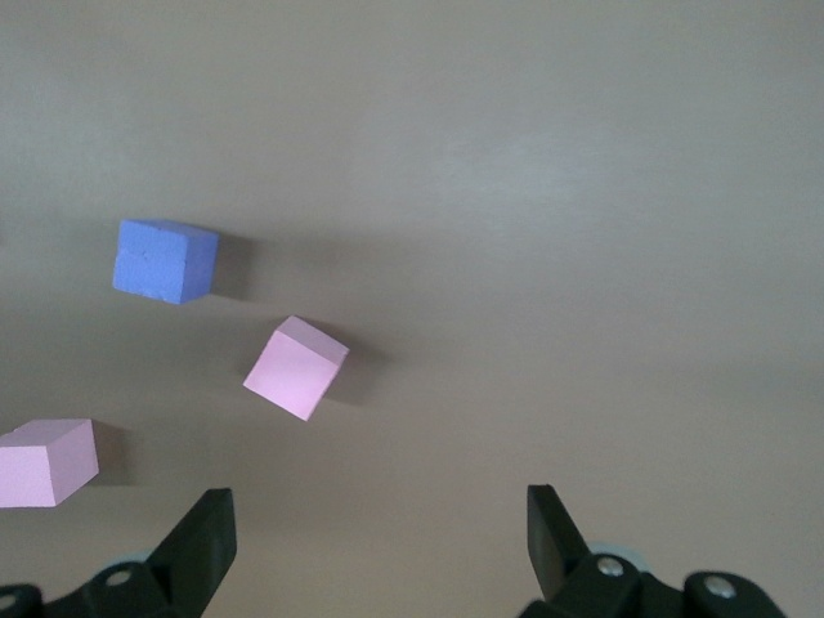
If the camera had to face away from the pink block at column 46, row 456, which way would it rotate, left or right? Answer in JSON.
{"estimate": "right"}
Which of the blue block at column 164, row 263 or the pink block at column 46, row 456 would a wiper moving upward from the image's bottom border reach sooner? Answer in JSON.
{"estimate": "the pink block"}
